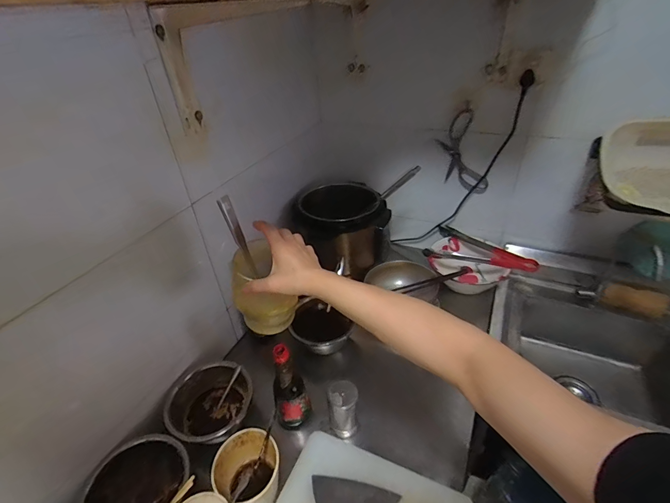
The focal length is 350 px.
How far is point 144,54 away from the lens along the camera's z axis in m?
0.555

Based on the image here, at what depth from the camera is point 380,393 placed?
89.9cm

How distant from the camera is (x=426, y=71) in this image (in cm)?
88.8

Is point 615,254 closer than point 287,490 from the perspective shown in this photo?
No

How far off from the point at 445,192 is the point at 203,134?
707 mm

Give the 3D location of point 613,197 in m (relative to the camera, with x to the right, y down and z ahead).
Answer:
(0.548, -0.106, 0.691)

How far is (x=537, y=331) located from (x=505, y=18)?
0.825 metres

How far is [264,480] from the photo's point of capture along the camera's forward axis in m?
0.629

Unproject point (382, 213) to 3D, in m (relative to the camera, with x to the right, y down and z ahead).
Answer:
(0.138, -0.112, 1.028)

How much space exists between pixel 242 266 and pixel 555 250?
0.889 m

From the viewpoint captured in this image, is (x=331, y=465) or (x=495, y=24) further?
(x=495, y=24)

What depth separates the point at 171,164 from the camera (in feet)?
2.108

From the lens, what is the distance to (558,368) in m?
1.029

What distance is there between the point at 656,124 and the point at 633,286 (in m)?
0.400

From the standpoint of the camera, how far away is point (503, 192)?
0.985 metres

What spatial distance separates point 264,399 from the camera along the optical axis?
2.896 feet

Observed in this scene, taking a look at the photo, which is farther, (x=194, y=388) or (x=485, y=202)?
(x=485, y=202)

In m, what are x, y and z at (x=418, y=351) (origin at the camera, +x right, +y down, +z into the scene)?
(0.094, 0.112, 0.396)

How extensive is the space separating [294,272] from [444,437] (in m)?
0.639

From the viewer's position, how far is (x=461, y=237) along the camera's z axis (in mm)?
1092

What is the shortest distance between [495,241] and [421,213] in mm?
239

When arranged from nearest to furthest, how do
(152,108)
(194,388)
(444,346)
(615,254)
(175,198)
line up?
(444,346) → (152,108) → (175,198) → (194,388) → (615,254)

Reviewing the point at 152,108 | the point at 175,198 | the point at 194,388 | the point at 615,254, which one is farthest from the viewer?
the point at 615,254
